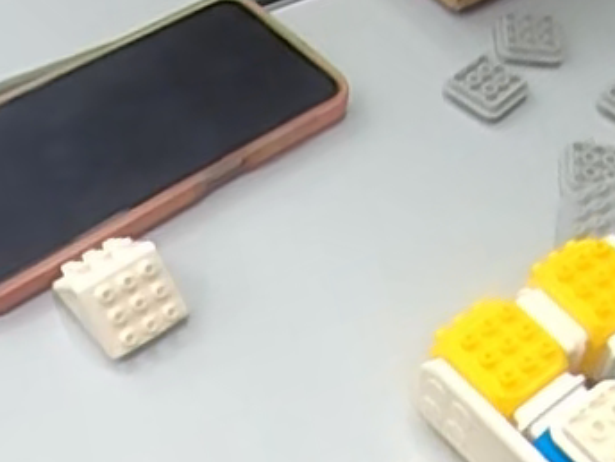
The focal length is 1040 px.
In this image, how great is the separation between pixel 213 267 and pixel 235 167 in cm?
4.1

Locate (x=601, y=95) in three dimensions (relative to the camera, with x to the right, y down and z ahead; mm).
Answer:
(121, -55, 426)

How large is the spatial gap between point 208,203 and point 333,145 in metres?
0.056

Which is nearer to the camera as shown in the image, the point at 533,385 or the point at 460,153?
the point at 533,385

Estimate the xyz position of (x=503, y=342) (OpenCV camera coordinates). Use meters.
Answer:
(0.058, 0.033, 0.308)

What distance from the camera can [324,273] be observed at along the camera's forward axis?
0.368 m

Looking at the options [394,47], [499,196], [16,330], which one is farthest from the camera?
[394,47]

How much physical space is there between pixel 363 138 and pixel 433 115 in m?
0.031

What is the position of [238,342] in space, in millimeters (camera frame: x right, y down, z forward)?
(-23, 37, 351)

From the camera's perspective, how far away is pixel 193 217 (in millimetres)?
377

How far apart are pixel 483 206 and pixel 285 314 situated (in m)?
0.087

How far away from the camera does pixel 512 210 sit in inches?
15.21

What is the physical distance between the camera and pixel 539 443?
0.969 feet

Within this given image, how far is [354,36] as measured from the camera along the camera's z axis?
0.438 m

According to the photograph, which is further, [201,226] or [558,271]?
[201,226]

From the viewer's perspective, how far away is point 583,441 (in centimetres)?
28.1

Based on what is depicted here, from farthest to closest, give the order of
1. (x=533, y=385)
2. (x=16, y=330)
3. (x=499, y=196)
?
(x=499, y=196) > (x=16, y=330) > (x=533, y=385)

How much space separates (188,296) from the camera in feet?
1.175

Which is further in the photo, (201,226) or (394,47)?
(394,47)

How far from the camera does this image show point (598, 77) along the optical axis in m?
0.431

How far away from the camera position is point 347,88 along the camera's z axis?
16.08 inches

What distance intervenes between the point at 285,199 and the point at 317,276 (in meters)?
0.036

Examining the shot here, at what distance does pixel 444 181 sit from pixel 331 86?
5.8 cm
